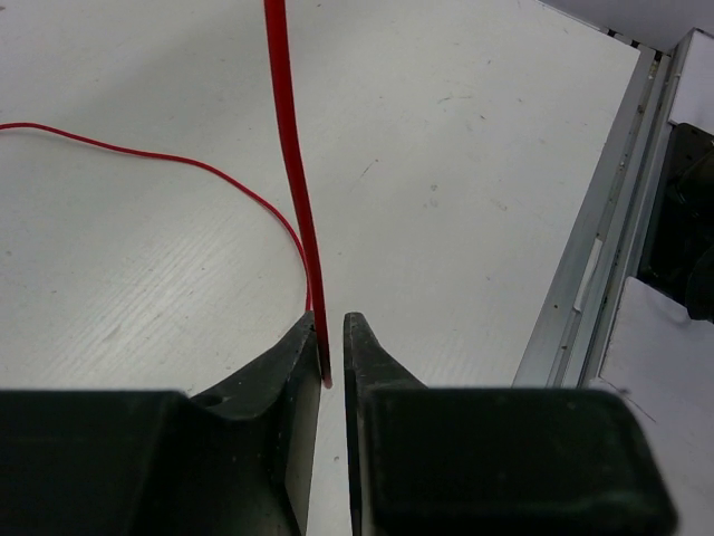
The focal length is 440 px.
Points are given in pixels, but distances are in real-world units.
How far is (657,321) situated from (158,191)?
13.95 inches

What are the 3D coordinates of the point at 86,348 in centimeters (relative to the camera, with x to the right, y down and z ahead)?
(-14.2, 4.2, 23.5)

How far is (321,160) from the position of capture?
328mm

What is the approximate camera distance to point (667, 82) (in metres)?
0.477

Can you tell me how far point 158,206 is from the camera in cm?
28.6

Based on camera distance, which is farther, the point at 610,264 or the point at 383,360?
the point at 610,264

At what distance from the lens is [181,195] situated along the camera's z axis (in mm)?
293

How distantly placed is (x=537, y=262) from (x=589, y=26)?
38.4 centimetres

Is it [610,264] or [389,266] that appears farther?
[610,264]

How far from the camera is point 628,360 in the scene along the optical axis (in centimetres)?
28.4

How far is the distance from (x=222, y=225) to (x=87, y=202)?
0.284ft

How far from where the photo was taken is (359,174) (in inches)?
12.86

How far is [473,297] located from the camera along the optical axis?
0.291 metres

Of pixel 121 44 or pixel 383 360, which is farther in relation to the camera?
pixel 121 44

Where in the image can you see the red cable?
(292, 168)

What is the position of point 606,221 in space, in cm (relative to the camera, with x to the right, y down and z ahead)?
(21.7, -4.3, 36.6)

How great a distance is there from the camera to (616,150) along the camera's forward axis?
0.399 metres

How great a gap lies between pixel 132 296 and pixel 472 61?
36.7cm
